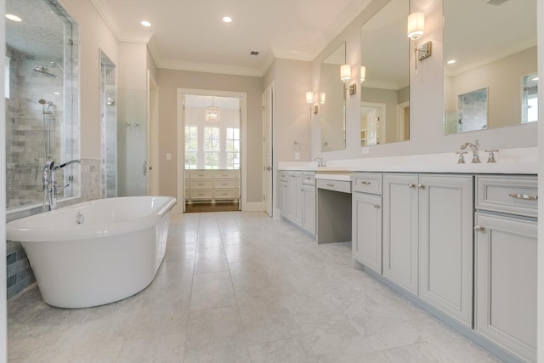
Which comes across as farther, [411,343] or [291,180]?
[291,180]

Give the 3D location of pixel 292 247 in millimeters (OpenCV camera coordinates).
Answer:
(223, 711, 2836)

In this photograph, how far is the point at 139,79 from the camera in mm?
3828

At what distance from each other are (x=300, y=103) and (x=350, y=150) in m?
1.53

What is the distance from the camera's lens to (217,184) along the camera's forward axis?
707cm

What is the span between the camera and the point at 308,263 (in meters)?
2.34

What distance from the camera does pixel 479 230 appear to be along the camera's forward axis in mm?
1162

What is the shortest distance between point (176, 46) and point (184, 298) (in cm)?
403

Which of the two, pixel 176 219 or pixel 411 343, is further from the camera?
pixel 176 219

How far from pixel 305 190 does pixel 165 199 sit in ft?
5.40

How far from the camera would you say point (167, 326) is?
139 centimetres

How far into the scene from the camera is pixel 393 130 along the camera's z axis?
2607mm

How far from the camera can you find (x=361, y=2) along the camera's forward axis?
2.97m

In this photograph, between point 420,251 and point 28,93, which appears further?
point 28,93

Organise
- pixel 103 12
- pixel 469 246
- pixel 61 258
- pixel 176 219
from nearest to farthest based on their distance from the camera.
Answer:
pixel 469 246, pixel 61 258, pixel 103 12, pixel 176 219

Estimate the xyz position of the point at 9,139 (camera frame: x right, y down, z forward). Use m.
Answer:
(-2.46, -0.39, 2.48)

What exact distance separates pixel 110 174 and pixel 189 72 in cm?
255

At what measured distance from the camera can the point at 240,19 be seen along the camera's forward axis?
11.6ft

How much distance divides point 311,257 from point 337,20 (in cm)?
299

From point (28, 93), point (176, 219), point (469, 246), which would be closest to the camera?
point (469, 246)

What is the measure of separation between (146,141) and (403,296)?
360 centimetres

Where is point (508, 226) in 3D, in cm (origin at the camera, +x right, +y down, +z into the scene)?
(94, 18, 105)

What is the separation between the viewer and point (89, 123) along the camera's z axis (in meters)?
2.82
